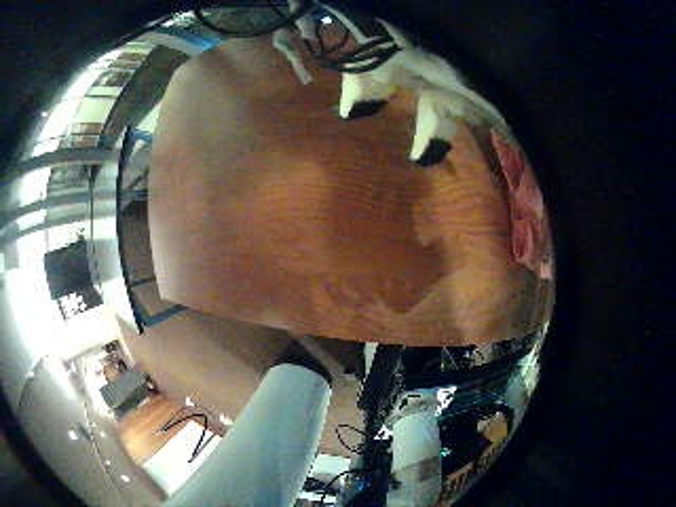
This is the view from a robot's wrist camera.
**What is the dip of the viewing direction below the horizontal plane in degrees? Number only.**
84

